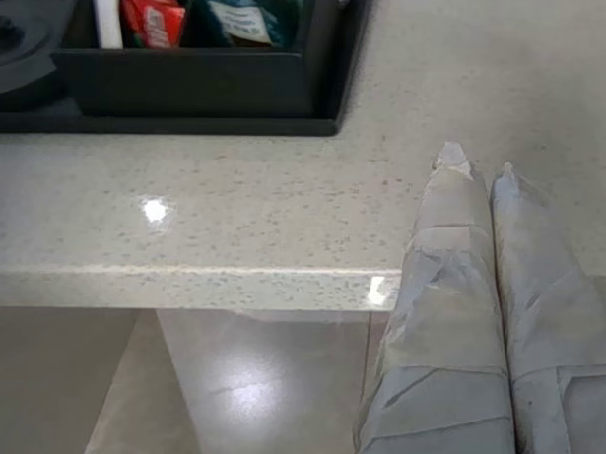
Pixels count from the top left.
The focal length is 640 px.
From where the picture was taken, the spot at pixel (488, 43) is about 18 inches away.
From where the picture was taken, the spot at pixel (551, 101) is about 15 inches away.
From where the picture was taken, the spot at pixel (159, 89) is about 17 inches away.
